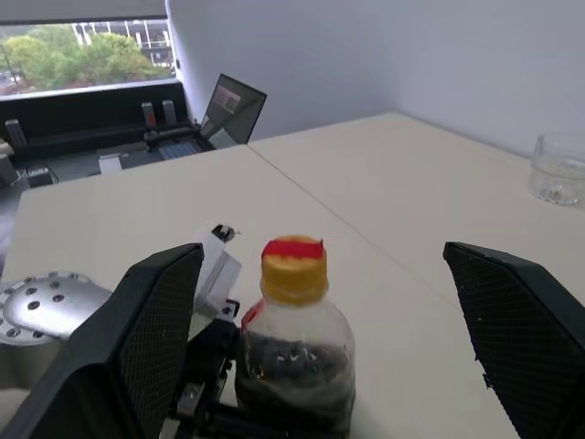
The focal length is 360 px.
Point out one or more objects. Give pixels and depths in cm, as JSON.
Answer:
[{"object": "laptop", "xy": [233, 109], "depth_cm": 100.5}]

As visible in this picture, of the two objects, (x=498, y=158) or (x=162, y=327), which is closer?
(x=162, y=327)

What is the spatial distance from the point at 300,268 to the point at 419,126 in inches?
27.59

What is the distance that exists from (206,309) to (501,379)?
0.129m

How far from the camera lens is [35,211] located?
1.764 feet

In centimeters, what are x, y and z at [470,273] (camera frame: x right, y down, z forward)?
(4.7, 1.4, 9.0)

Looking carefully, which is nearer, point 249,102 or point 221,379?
point 221,379

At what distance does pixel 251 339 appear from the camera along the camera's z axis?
0.181 metres

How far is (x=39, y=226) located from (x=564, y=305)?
0.593 m

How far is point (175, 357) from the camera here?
80 mm

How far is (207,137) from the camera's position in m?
1.045

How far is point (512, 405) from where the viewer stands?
7.4 cm

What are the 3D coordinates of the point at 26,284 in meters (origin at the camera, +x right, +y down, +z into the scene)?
(-0.152, 0.040, 0.211)

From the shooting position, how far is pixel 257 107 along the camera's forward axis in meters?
0.940

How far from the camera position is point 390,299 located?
0.357 metres

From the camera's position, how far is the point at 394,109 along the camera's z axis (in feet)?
2.941

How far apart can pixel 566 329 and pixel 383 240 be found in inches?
15.19

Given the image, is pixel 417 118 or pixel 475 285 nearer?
pixel 475 285
